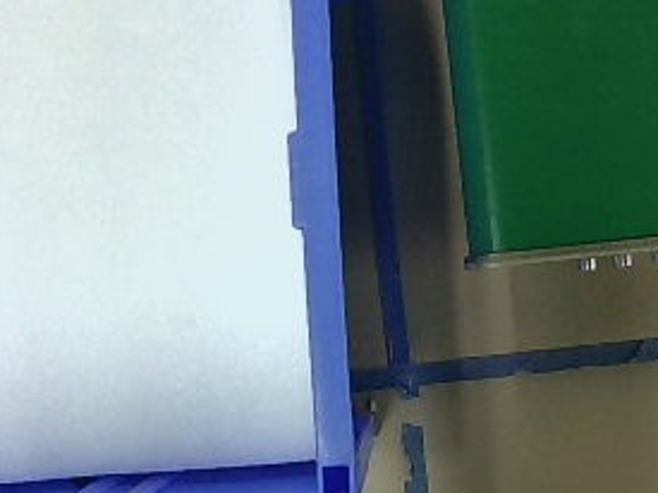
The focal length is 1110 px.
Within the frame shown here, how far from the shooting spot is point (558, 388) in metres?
0.477

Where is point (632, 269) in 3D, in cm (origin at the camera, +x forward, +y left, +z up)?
(47.6, -13.3, -0.9)

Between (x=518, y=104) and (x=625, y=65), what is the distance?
0.043 m

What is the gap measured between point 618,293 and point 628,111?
3.83 inches

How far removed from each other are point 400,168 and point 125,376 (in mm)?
146

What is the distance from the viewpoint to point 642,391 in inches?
18.65

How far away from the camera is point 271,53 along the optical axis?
0.459 meters

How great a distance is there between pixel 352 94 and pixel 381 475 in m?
0.167

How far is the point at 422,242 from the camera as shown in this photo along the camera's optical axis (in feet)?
1.591

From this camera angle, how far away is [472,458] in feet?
1.574

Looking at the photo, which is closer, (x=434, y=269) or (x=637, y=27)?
(x=637, y=27)

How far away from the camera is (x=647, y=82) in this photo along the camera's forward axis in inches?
16.18

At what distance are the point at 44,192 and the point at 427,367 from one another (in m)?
0.174

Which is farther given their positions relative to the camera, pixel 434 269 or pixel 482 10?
pixel 434 269

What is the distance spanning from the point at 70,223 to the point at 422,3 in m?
0.175

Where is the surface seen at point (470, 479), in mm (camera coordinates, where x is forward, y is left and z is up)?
(479, -62, -103)

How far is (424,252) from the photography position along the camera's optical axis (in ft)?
1.590

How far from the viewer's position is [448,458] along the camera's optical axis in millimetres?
481

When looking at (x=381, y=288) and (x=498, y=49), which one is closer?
(x=498, y=49)

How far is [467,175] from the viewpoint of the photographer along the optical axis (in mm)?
422

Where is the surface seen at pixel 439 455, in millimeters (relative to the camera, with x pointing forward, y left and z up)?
(481, -48, -92)
